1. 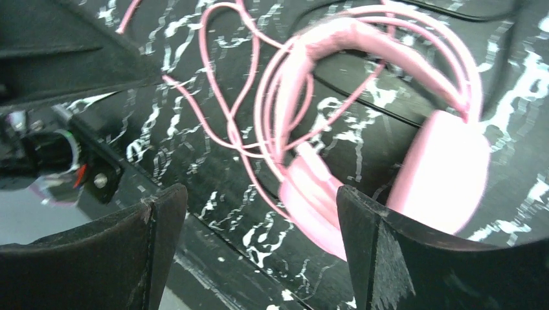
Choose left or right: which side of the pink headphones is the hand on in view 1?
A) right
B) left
B)
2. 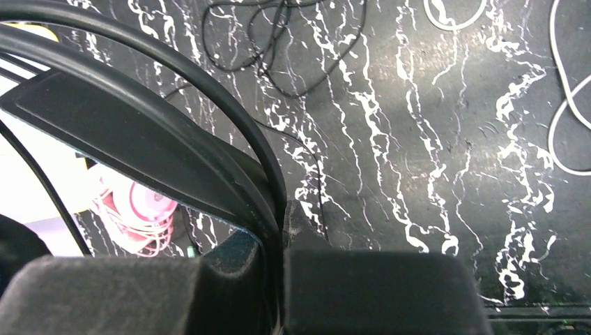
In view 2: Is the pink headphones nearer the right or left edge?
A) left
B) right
A)
